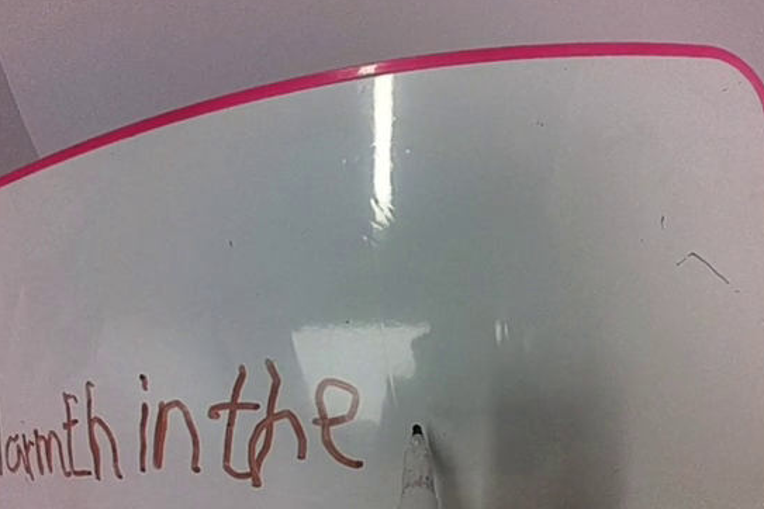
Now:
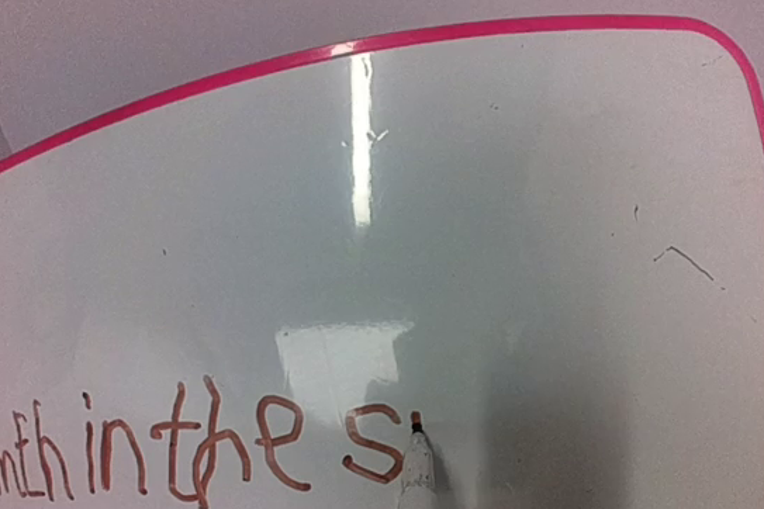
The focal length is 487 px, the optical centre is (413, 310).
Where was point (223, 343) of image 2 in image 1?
[286, 329]
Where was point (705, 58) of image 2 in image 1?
[725, 84]
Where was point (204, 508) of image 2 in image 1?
[257, 485]
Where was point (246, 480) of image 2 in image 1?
[301, 458]
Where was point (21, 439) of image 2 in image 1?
[70, 419]
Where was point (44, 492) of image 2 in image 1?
[91, 472]
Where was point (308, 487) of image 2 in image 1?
[361, 464]
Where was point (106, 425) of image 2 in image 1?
[162, 406]
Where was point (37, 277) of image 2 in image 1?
[96, 264]
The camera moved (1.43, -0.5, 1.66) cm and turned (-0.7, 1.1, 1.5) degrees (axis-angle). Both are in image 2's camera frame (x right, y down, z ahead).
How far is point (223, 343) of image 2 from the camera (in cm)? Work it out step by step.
Same point in image 1: (286, 329)
Lens distortion: too large to triangulate
Depth ≈ 15.1 cm
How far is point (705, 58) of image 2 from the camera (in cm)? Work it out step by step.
Same point in image 1: (725, 84)
Lens distortion: too large to triangulate
Depth ≈ 13.2 cm
